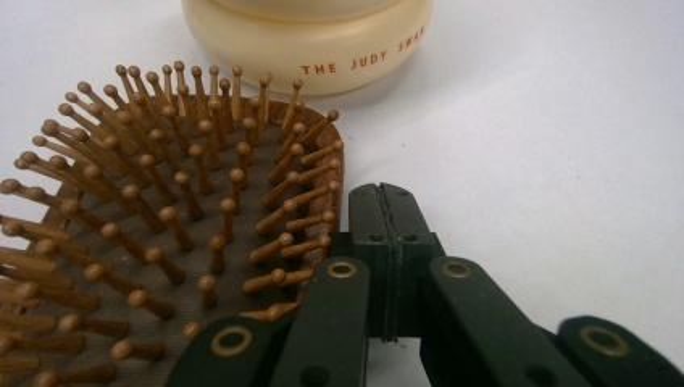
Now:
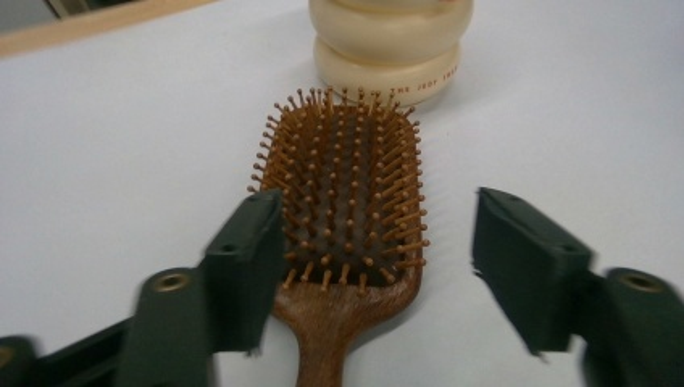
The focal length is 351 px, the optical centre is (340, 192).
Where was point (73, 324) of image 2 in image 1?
out of view
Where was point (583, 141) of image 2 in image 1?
[618, 163]
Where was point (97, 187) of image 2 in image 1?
out of view
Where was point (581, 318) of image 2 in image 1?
on the gripper
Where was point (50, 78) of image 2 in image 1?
out of view
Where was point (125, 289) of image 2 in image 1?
out of view
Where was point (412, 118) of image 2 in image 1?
[347, 115]
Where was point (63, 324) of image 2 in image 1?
out of view
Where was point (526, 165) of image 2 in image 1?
[529, 207]
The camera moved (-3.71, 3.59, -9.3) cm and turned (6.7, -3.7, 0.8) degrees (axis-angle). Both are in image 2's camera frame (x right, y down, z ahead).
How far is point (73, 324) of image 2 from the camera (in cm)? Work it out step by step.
Same point in image 1: out of view, so can't triangulate
Estimated depth ~ 16.3 cm
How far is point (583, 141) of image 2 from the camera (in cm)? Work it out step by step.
Same point in image 1: (618, 163)
Lens distortion: small
Corrected for the turn = (618, 163) rotated by (-6.7, 3.7, -0.8) degrees = (656, 199)
Parallax in x = 656 - 583 = 73 px
Pixels from centre = 656 - 340 = 316 px
Depth = (focal length * move right - pixels from centre * move ahead) / parallax = (351 * (-3.71) - 316 * (-9.3)) / 73 = (-1302.21 - (-2938.8)) / 73 = 1636.59 / 73 = 22.4 cm
